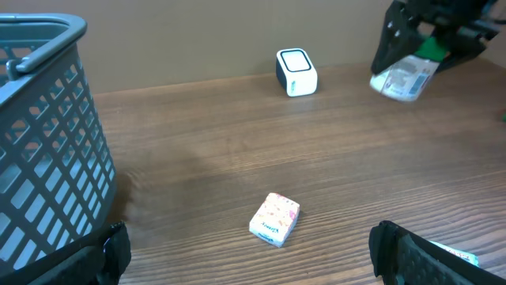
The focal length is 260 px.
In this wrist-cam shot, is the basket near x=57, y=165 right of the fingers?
No.
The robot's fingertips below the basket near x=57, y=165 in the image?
Yes.
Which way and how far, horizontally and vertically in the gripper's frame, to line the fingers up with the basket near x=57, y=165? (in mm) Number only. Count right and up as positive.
[-214, -72]
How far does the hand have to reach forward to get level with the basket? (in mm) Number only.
166
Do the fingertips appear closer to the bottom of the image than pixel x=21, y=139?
Yes.
